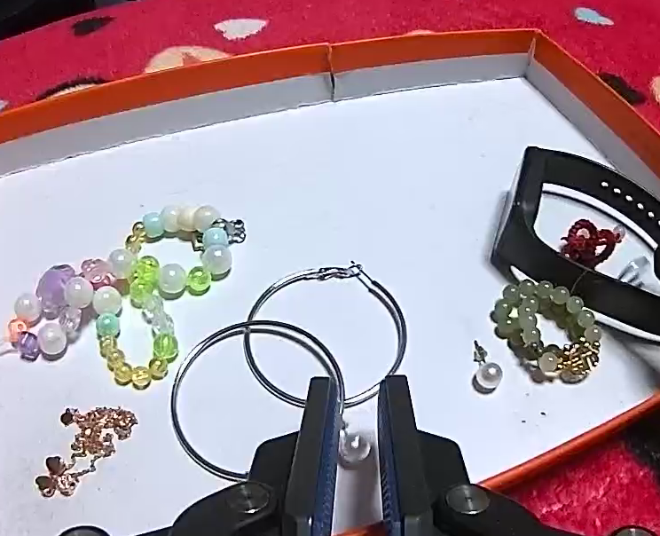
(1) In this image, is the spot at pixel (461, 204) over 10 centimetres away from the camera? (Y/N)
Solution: Y
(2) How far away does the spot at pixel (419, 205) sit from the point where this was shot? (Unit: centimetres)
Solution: About 20.2 centimetres
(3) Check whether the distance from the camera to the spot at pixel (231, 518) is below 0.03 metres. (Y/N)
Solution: N
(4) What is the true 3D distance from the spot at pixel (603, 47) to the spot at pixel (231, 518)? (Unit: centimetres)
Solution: About 35.9 centimetres
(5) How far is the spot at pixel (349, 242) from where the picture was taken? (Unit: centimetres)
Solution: About 18.9 centimetres
